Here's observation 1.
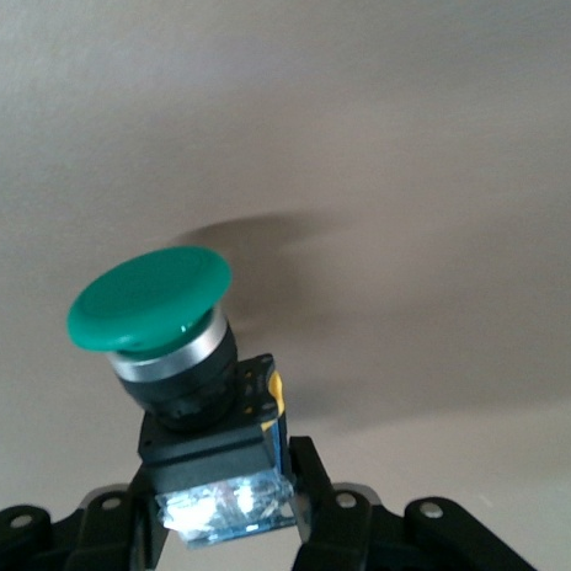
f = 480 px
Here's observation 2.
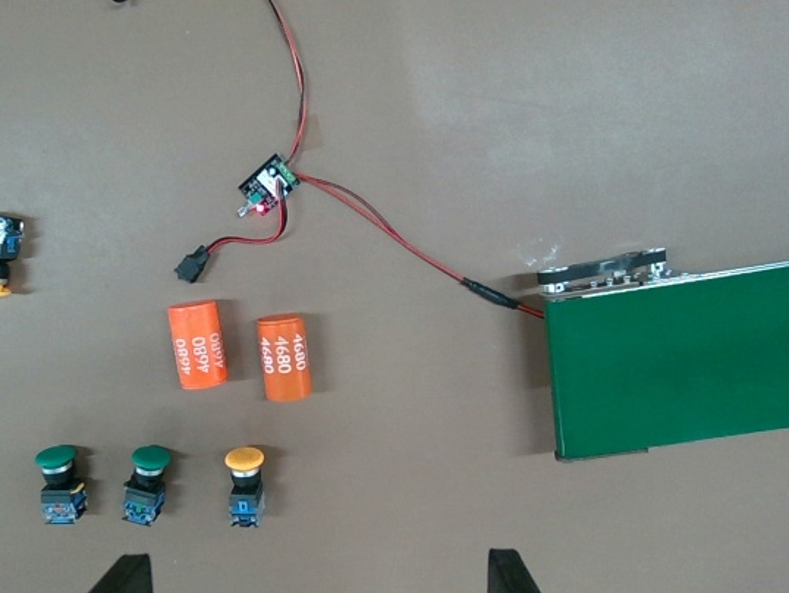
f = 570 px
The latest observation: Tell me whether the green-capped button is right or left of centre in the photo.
Left.
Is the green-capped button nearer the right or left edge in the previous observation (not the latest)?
Left.
